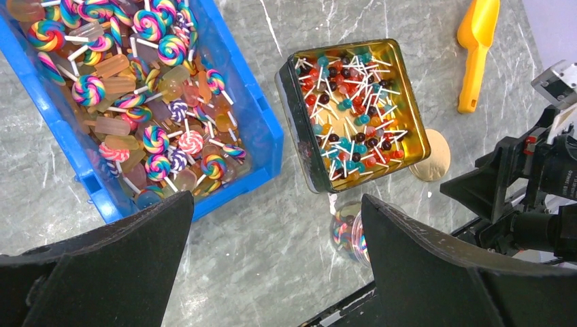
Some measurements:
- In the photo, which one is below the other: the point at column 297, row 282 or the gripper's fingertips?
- the point at column 297, row 282
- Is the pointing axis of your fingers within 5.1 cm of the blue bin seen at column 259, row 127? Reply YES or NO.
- NO
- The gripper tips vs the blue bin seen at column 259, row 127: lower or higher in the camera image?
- lower
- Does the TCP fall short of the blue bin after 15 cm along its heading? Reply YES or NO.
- NO
